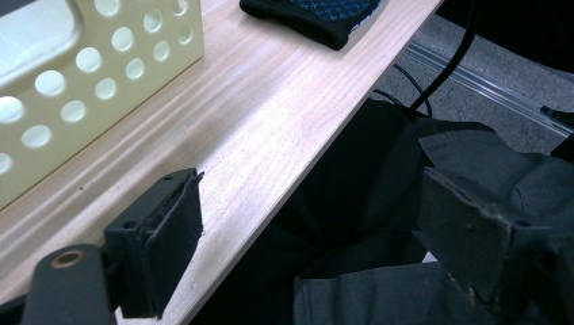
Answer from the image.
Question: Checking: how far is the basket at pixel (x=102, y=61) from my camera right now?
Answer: 11.0 centimetres.

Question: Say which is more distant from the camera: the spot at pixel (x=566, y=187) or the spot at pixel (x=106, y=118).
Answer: The spot at pixel (x=566, y=187).

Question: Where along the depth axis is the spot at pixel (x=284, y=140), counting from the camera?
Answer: 14.4 centimetres.

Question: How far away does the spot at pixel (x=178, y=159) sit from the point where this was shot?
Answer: 13.3 centimetres.

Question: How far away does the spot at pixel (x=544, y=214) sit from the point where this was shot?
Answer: 20.9 centimetres.

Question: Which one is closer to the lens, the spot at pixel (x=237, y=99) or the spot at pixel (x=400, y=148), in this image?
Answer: The spot at pixel (x=237, y=99).

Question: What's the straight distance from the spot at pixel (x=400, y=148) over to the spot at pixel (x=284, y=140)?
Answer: 16.6 centimetres.

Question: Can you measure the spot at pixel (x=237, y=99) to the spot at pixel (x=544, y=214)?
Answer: 22.8 centimetres.

